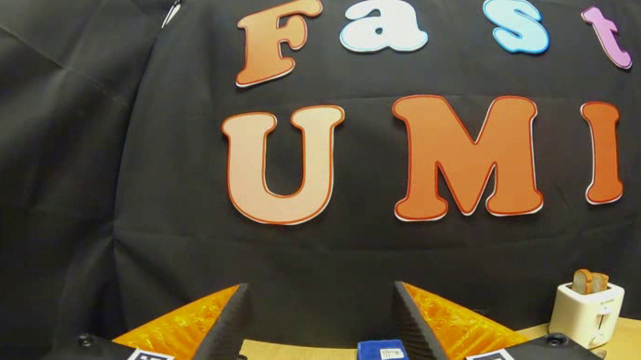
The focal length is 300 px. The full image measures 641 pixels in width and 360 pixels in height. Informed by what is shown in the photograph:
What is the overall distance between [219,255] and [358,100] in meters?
0.55

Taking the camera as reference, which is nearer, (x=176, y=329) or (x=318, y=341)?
(x=176, y=329)

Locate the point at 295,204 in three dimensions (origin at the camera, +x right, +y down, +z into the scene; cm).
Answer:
(-5.6, 6.5, 67.0)

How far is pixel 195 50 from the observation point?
0.76m

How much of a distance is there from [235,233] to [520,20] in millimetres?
1048

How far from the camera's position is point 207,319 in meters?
0.11

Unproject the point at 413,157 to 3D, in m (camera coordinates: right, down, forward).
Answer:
(0.207, -0.055, 0.633)

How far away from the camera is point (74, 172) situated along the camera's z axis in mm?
532

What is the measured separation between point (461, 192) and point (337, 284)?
36.5 cm

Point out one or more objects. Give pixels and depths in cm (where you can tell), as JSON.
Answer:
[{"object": "blue cloth", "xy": [382, 357], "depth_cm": 54.3}, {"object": "white toaster", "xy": [588, 313]}]

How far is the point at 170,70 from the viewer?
748mm

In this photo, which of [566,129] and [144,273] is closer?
[566,129]

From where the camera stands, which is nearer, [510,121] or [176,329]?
[176,329]

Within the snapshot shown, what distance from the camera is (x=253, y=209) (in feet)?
2.24

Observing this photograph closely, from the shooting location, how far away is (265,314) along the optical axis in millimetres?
670

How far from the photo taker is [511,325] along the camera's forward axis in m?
0.55

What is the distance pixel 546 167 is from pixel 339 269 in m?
0.56

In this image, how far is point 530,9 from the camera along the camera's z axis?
0.59m
